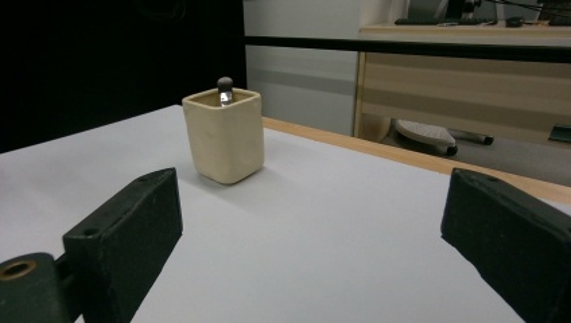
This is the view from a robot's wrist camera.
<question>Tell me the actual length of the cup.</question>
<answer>138 millimeters</answer>
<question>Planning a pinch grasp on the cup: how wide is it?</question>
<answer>94 millimeters</answer>
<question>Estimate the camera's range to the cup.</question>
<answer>341 millimeters</answer>
